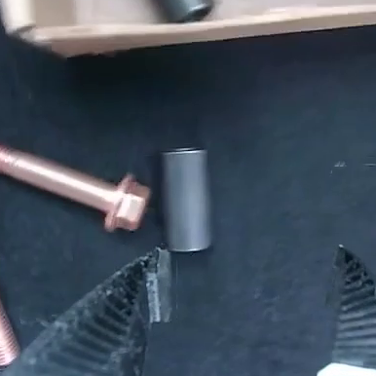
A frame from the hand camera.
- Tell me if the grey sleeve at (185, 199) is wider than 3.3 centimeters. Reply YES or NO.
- NO
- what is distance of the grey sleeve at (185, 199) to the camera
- The depth of the grey sleeve at (185, 199) is 15.2 centimeters.
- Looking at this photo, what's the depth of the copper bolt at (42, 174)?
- Seen from the camera, the copper bolt at (42, 174) lies at a depth of 15.2 centimeters.
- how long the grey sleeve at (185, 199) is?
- From one end to the other, the grey sleeve at (185, 199) is roughly 3.7 centimeters.
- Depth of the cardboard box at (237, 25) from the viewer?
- In camera coordinates, the cardboard box at (237, 25) has a depth of 11.1 centimeters.
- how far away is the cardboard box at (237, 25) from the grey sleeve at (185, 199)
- The direct distance between the grey sleeve at (185, 199) and the cardboard box at (237, 25) works out to 6.3 centimeters.
